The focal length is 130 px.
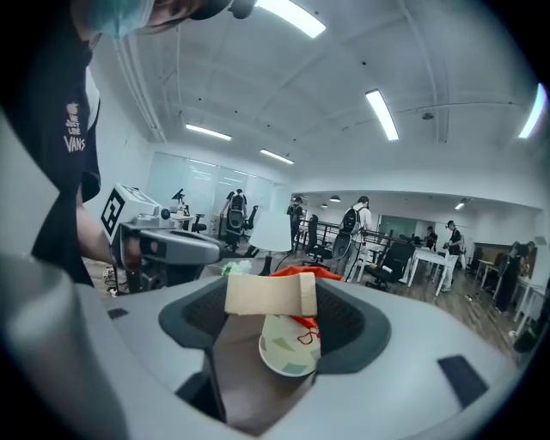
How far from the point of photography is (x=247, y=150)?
4.58 meters

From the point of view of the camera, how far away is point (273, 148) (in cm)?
471.7

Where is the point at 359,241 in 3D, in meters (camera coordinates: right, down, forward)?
(1.393, 0.417, 1.854)

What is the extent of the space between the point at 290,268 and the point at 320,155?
517.1 centimetres

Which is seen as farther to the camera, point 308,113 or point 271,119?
point 271,119

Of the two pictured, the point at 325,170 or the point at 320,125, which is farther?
the point at 325,170

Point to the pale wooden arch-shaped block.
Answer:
[267,295]

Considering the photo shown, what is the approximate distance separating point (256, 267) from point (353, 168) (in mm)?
4143

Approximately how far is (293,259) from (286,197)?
122.70 inches

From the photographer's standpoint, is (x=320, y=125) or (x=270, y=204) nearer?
(x=320, y=125)

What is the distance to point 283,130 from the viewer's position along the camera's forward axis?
3.62 metres

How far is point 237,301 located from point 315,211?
5824mm

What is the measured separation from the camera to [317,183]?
15.273 feet

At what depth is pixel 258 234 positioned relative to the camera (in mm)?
614

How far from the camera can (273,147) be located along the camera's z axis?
465.8 centimetres

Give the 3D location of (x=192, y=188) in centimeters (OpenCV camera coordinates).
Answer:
(-267.2, -90.5, 378.2)

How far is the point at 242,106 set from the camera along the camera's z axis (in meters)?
2.80

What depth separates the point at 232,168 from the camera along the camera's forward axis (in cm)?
438.3
